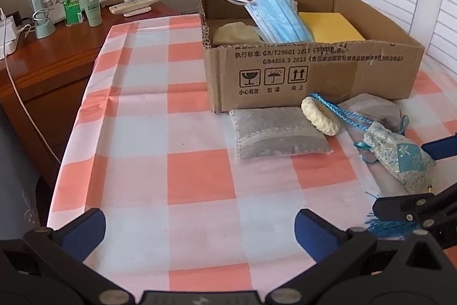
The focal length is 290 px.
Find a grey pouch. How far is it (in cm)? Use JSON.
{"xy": [278, 130], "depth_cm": 25.2}
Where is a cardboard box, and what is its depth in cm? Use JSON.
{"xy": [243, 75], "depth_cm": 26.2}
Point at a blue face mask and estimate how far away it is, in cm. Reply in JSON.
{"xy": [272, 11], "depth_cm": 31.6}
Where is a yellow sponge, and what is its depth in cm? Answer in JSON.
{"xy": [328, 28], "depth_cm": 33.0}
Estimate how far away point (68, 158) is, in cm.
27.1
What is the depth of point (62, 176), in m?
0.255
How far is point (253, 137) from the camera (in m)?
0.255
